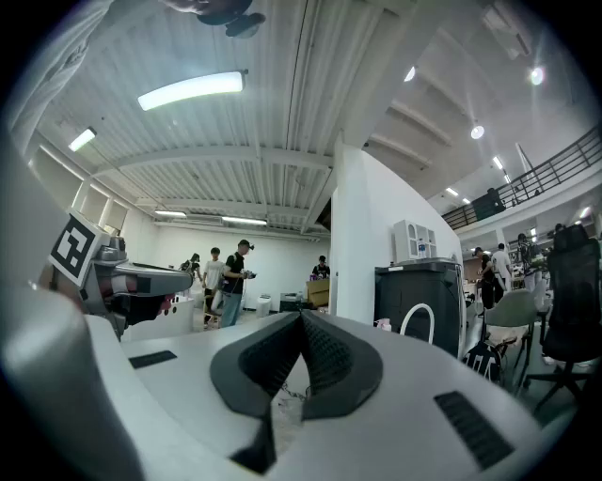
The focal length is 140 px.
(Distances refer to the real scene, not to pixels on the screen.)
The distance from point (222, 235) to point (311, 302) is 3.61 meters.
Out of point (190, 316) and point (222, 235), the one further from the camera is point (222, 235).
Seen from the camera, of point (225, 255) and point (355, 312) the further one is point (225, 255).
The distance separating point (206, 213) and point (324, 302) is roughly 4.03 meters.
The estimated depth of point (206, 213) from the camera is 3.77 meters.
The distance of point (225, 255) from point (355, 312) is about 4.24 meters.
The z-distance from the camera to point (311, 302) is 2.21 meters.
Point (324, 302) sits 2.23 meters from the camera.
